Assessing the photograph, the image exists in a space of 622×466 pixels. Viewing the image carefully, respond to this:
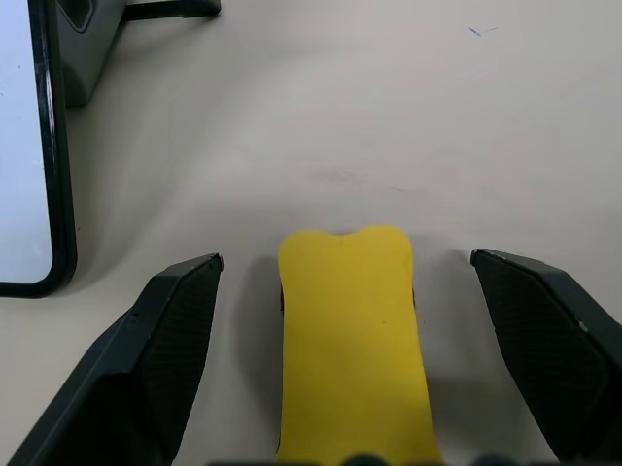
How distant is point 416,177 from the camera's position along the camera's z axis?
0.128 m

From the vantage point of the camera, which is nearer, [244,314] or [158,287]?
[158,287]

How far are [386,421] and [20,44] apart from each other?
13.3 centimetres

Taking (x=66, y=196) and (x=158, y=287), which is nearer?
(x=158, y=287)

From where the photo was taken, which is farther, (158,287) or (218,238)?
(218,238)

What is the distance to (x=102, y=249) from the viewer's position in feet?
0.396

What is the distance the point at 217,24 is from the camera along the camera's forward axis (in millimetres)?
166

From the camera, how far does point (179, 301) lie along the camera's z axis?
0.073 metres

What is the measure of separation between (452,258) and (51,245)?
11.6 cm

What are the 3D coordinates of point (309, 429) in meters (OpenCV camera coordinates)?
(0.001, 0.040, 0.077)

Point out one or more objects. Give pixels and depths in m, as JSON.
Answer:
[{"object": "eraser", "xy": [352, 339], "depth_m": 0.085}]

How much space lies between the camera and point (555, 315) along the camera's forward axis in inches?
2.69

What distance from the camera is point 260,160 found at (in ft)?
0.436

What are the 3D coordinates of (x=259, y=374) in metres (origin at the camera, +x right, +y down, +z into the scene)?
(-0.012, 0.037, 0.101)

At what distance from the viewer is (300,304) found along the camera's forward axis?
0.090 meters

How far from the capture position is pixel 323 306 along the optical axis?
89 millimetres
